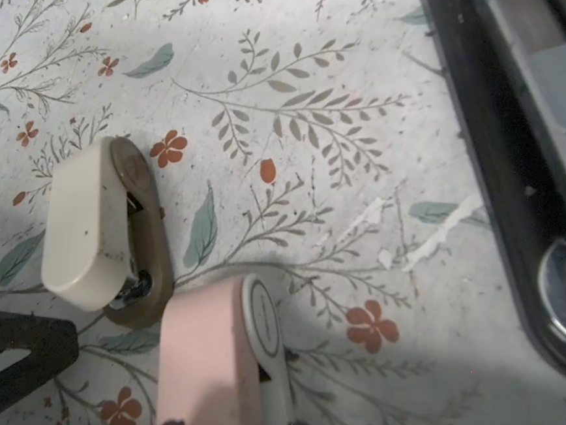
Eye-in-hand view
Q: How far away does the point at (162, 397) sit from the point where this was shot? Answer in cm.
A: 10.8 centimetres
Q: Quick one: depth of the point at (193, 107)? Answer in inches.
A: 7.3 inches
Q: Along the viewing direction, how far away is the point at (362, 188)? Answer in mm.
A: 149 millimetres
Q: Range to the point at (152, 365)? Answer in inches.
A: 5.9 inches
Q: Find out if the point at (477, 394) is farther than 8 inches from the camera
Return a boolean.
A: false
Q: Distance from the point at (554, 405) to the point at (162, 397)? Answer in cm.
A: 9.5 centimetres
